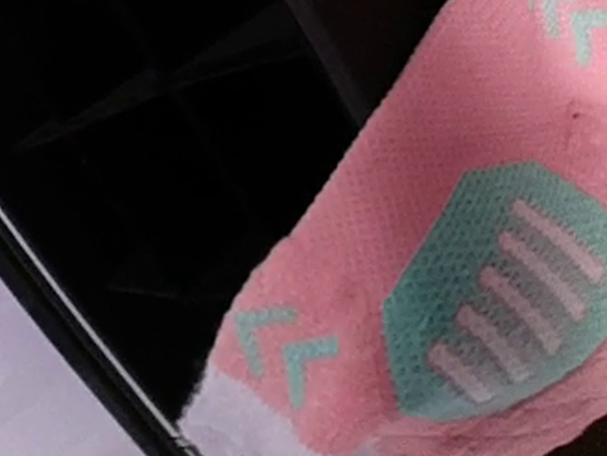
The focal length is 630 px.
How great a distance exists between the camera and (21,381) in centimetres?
32.0

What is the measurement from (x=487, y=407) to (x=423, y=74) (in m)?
0.057

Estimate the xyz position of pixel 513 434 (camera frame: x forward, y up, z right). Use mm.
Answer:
(107, -37, 39)

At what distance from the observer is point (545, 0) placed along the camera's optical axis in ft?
0.358

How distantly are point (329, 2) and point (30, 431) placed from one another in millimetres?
310

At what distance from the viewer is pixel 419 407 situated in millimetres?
101

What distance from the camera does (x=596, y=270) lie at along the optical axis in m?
0.102

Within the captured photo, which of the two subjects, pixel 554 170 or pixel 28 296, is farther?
pixel 28 296

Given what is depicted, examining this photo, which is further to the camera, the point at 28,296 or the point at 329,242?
the point at 28,296

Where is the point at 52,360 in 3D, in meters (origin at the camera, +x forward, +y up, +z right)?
(0.331, -0.077, -0.138)

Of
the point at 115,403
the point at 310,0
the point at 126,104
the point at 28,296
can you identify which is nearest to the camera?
the point at 310,0

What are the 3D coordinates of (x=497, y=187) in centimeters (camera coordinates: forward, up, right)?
(10.2, 0.6, 3.2)

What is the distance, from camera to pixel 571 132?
0.106m

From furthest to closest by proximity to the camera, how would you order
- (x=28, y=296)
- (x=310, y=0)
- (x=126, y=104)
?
(x=28, y=296), (x=126, y=104), (x=310, y=0)

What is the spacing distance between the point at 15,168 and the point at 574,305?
0.854ft

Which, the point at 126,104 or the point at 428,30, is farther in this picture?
the point at 126,104

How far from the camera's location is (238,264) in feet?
0.829

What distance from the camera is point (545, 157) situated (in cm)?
10.4

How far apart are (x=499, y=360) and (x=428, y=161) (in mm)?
34

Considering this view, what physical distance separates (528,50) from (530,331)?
0.160 feet

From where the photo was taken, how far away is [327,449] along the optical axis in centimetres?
10.1

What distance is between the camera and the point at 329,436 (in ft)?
0.331

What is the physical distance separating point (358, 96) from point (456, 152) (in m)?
0.019
